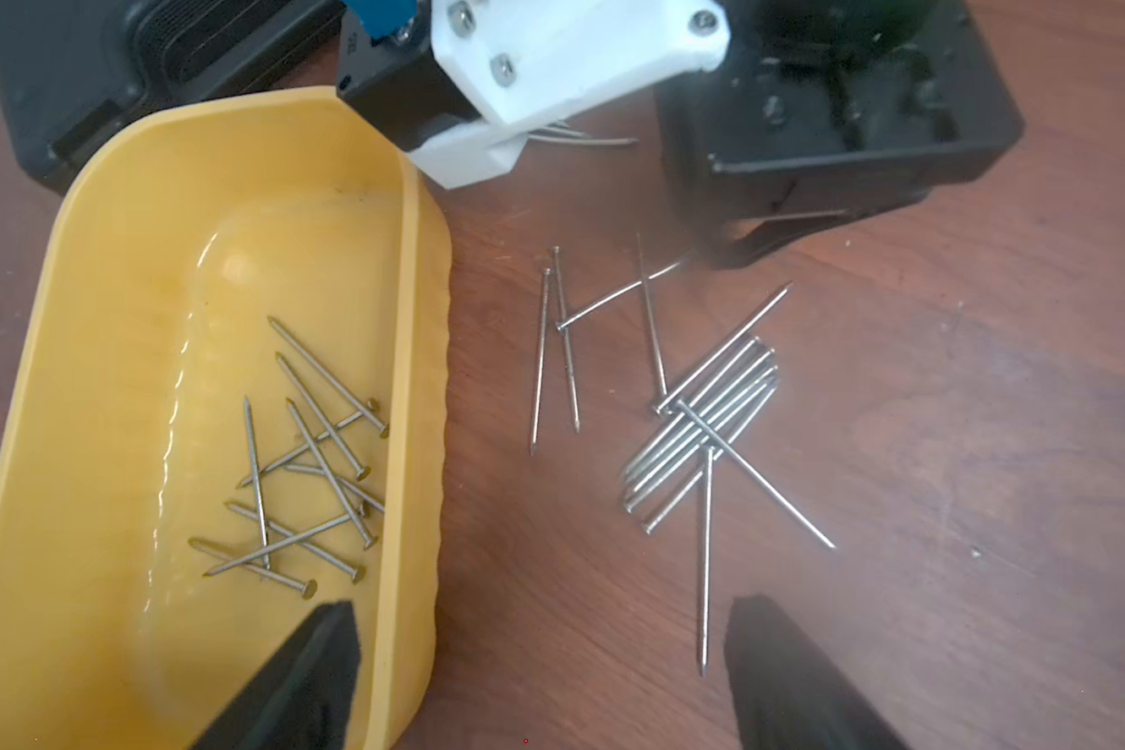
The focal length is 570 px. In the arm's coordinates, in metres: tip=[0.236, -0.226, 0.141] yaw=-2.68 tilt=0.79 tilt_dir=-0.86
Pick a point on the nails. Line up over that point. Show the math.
Nails: at (702, 423)
Spot straight below the gripper: (628, 536)
Gap right in the picture ~ 0.030 m
Gap up in the picture ~ 0.040 m
Picture right, in the arm's axes = (cos(yaw), sin(yaw)) = (cos(-2.68), sin(-2.68)) = (-0.895, -0.445)
Picture up, in the arm's axes = (-sin(yaw), cos(yaw)) = (0.445, -0.895)
Move = gap right * picture right + gap up * picture up = 0.030 * (-0.895, -0.445) + 0.040 * (0.445, -0.895) = (-0.009, -0.049) m
Goal = tip + move = (0.236, -0.226) + (-0.009, -0.049) = (0.227, -0.275) m
Length of the move = sqrt((-0.009)**2 + (-0.049)**2) = 0.050 m
Lined up already (within 0.02 m)? 0.050 >= 0.02, so no
